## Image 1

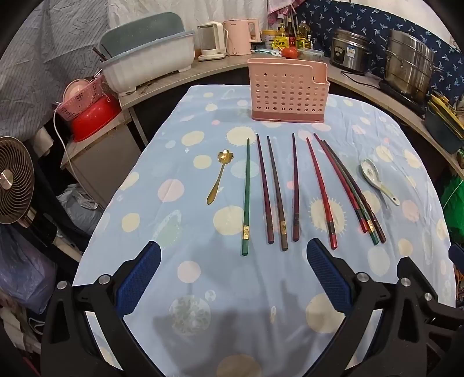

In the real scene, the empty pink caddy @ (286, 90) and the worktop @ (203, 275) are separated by 38 centimetres, point to point.
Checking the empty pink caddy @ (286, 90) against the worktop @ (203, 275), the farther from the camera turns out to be the empty pink caddy.
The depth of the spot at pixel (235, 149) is 34 centimetres.
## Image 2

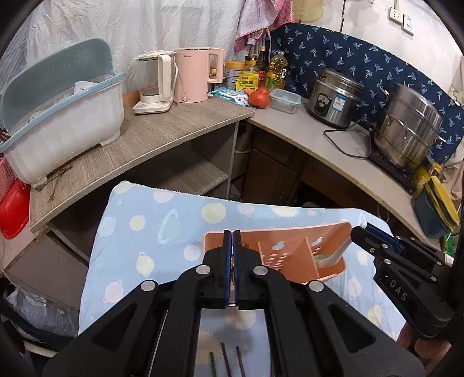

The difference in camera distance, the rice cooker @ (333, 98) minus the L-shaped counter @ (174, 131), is 15 centimetres.
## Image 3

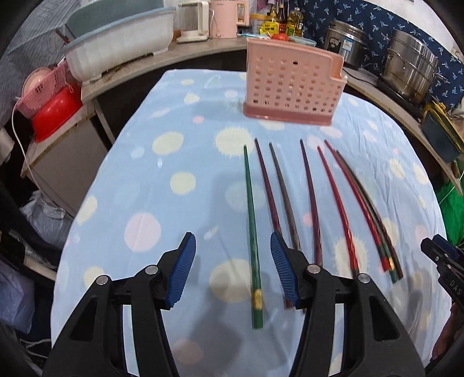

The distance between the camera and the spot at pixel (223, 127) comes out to 29 centimetres.
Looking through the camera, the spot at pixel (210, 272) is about 16 centimetres away.
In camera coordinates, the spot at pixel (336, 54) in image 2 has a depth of 68 centimetres.
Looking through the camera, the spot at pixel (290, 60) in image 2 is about 92 centimetres away.
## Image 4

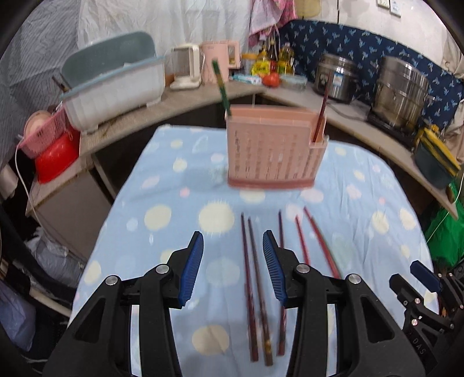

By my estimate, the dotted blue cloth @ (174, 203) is 32 centimetres from the camera.
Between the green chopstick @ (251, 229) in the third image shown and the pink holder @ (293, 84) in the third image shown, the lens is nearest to the green chopstick.
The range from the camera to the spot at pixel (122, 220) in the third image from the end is 31 centimetres.
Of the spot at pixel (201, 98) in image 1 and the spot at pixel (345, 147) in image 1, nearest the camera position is the spot at pixel (345, 147) in image 1.
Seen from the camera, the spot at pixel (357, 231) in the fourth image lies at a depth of 27 centimetres.
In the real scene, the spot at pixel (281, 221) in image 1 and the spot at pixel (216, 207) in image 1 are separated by 10 centimetres, point to point.
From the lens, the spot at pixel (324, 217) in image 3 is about 20 centimetres away.
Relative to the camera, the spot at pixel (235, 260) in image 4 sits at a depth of 25 centimetres.
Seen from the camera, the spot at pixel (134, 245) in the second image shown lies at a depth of 28 centimetres.
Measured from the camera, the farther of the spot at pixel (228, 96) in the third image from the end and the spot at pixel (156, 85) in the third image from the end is the spot at pixel (228, 96) in the third image from the end.
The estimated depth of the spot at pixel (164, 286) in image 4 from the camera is 7 centimetres.
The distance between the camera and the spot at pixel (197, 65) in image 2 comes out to 54 centimetres.
